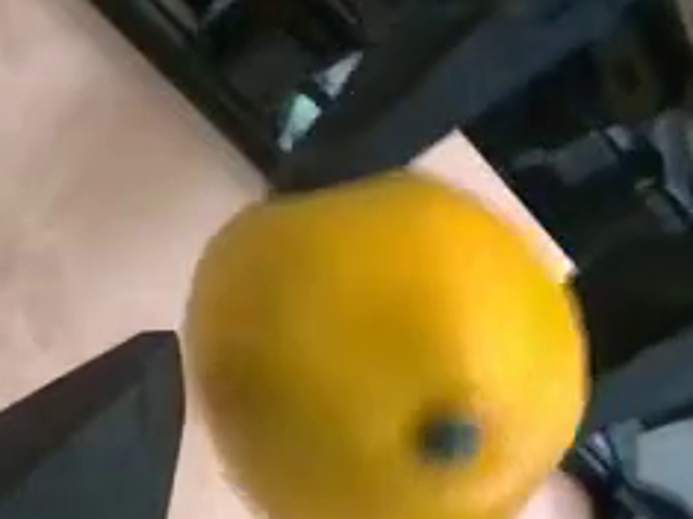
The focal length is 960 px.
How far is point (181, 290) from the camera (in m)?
0.416
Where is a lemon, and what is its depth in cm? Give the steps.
Position in the image: (381, 328)
Endpoints: (204, 408), (582, 330)
Span in pixels = √((582 − 204)² + (408 − 330)²) = 386 px
True span ≈ 4.6 cm
Distance = focal length × true span ÷ span in pixels = 960 × 4.6 ÷ 386 = 11.4 cm
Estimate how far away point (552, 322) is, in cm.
11.3
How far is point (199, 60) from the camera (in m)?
0.457
